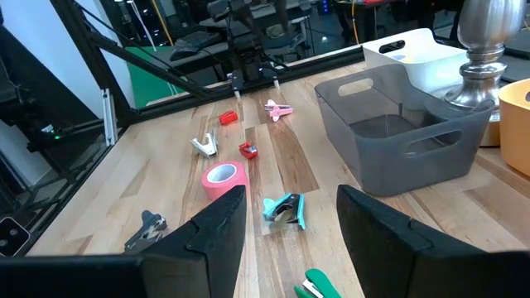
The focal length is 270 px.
Q: If a wipe transition reveals the image starting from the right edge, is the gripper revealed after or before the pink tape roll?
A: Before.
Q: Sharing only one half of the picture, right or left, which half would mostly show the orange bin seen at (514,94)?
A: Right.
